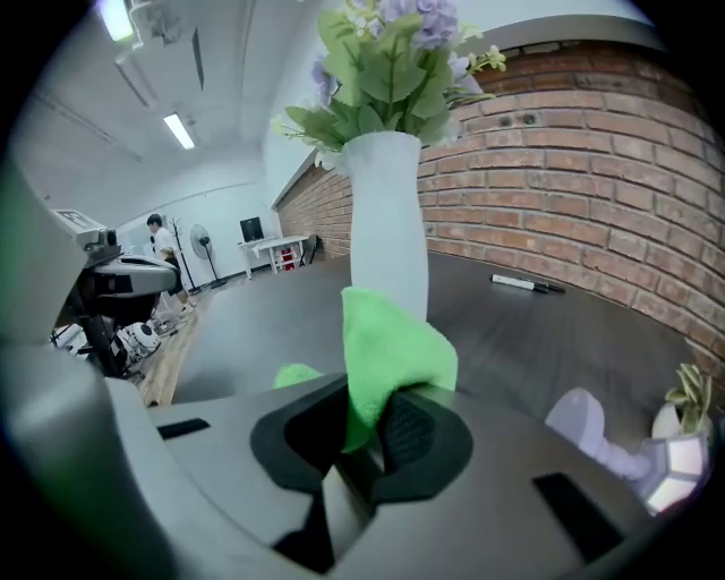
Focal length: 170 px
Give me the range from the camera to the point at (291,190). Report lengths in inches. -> 83.4
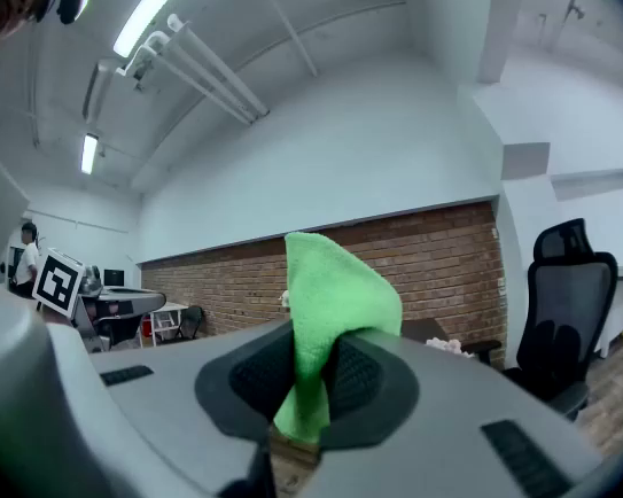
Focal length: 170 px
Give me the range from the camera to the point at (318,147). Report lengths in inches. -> 46.8
